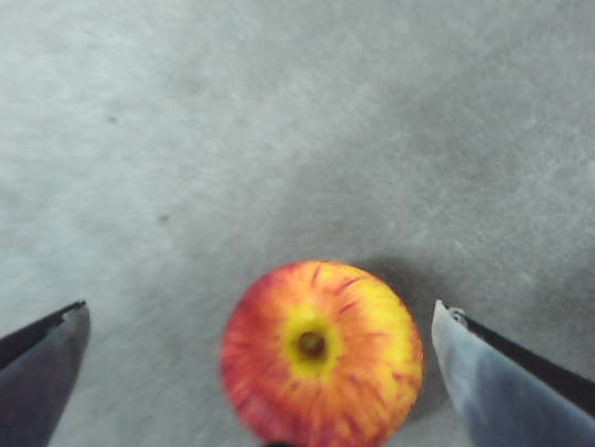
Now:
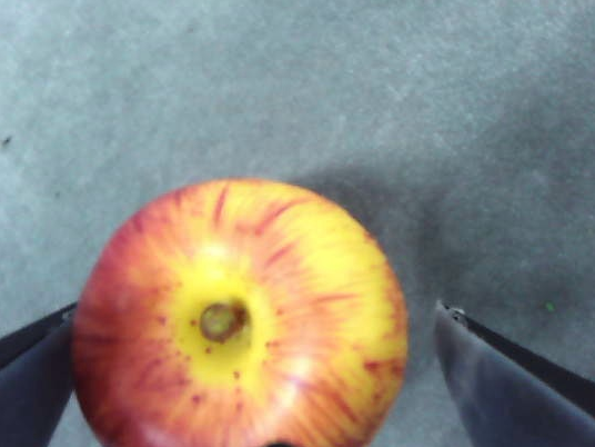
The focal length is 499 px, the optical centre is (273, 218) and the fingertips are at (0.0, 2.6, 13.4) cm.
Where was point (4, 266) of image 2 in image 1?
[153, 301]
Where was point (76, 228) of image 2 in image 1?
[204, 280]
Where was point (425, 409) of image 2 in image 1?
[437, 435]
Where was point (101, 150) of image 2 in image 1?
[227, 230]
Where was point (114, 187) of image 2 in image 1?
[233, 255]
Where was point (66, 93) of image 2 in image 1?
[207, 191]
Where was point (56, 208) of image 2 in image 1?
[192, 266]
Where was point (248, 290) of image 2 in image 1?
[328, 326]
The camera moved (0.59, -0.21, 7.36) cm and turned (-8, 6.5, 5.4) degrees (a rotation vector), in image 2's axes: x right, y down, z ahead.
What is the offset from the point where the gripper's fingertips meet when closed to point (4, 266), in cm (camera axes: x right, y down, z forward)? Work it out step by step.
In image 1: (153, 301)
Lens distortion: small
Without the rotation = (153, 301) rotated by (8, -6.5, -5.4) degrees = (99, 246)
Shift in x = 99 - 4 = 95 px
Pixels from centre = 99 - 273 = -174 px
Depth = (focal length · move right - pixels from centre · move ahead) / shift = (499 · 0.59 - (-174) · 7.36) / 95 = (294.41 - (-1280.64)) / 95 = 1575.05 / 95 = 16.6 cm
Right of the camera = (x - centre x) · depth / focal length = (4 - 273) · 16.6 / 499 = -8.9 cm
Down from the camera = (y - centre y) · depth / focal length = (266 - 218) · 16.6 / 499 = 1.6 cm
Offset = (right, down, depth) - fingertips = (-8.9, 1.6, 16.6) - (0.0, 2.6, 13.4) = (-8.9, -1.0, 3.2) cm
Would the fingertips close on that exact spot? no
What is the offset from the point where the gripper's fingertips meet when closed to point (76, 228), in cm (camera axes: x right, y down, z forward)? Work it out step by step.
In image 1: (204, 280)
Lens distortion: small
Without the rotation = (204, 280) rotated by (8, -6.5, -5.4) degrees = (149, 220)
Shift in x = 149 - 76 = 73 px
Pixels from centre = 149 - 273 = -124 px
Depth = (focal length · move right - pixels from centre · move ahead) / shift = (499 · 0.59 - (-124) · 7.36) / 73 = (294.41 - (-912.64)) / 73 = 1207.05 / 73 = 16.5 cm
Right of the camera = (x - centre x) · depth / focal length = (76 - 273) · 16.5 / 499 = -6.5 cm
Down from the camera = (y - centre y) · depth / focal length = (228 - 218) · 16.5 / 499 = 0.3 cm
Offset = (right, down, depth) - fingertips = (-6.5, 0.3, 16.5) - (0.0, 2.6, 13.4) = (-6.5, -2.3, 3.1) cm
Would the fingertips close on that exact spot? no
